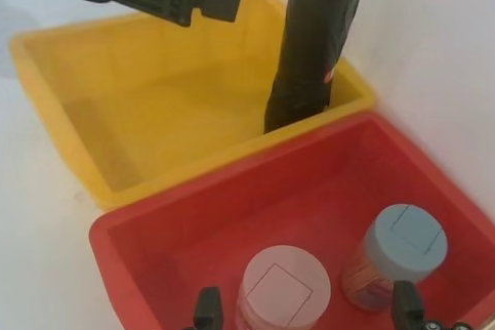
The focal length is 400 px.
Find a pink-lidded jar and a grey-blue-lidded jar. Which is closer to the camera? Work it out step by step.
Pink-lidded jar: at (281, 288), depth ≈ 21.9 cm
Grey-blue-lidded jar: at (404, 237), depth ≈ 25.2 cm
Compare the depths: 21.9 < 25.2
Closer: pink-lidded jar
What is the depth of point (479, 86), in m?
0.272
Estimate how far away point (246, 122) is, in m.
0.387
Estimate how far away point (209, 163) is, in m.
0.272
